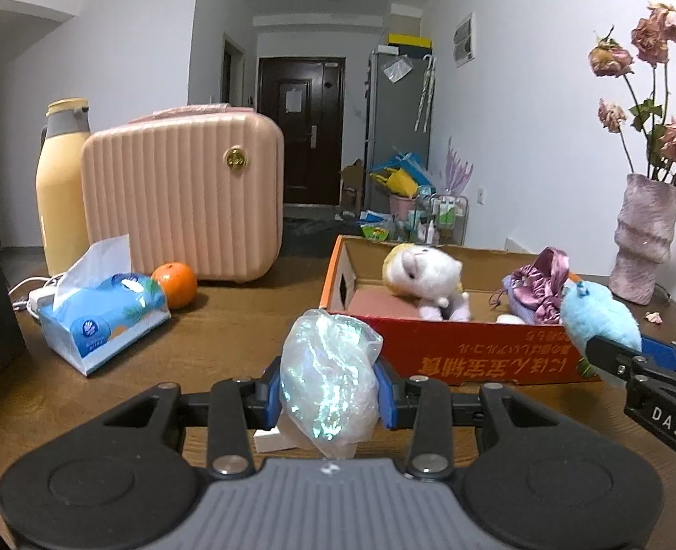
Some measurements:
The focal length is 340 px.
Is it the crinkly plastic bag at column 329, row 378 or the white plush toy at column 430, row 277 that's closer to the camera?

The crinkly plastic bag

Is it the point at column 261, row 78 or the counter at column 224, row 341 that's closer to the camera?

The counter at column 224, row 341

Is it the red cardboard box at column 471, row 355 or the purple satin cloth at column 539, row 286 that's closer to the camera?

The red cardboard box

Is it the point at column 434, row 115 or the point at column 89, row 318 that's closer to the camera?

The point at column 89, row 318

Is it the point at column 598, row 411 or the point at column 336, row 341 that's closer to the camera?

The point at column 336, row 341

